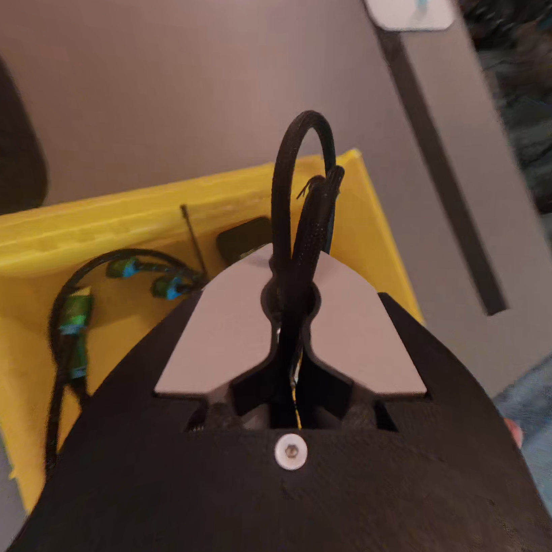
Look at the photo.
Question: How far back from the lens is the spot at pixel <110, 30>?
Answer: Roughly 10.8 in from the viewpoint.

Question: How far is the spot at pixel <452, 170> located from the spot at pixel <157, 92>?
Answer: Somewhere around 15.7 in.

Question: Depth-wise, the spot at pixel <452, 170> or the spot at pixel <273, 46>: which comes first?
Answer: The closer one is the spot at pixel <273, 46>.

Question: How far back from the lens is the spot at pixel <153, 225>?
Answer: Somewhere near 8.6 in.

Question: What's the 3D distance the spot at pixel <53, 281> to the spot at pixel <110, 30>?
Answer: Best guess: 10.1 in.

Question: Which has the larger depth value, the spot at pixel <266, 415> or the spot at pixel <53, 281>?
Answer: Looks like the spot at pixel <53, 281>.

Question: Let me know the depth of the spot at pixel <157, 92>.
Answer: Estimated at 11.1 in.

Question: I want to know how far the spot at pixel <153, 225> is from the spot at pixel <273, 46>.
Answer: I'd say 11.0 in.

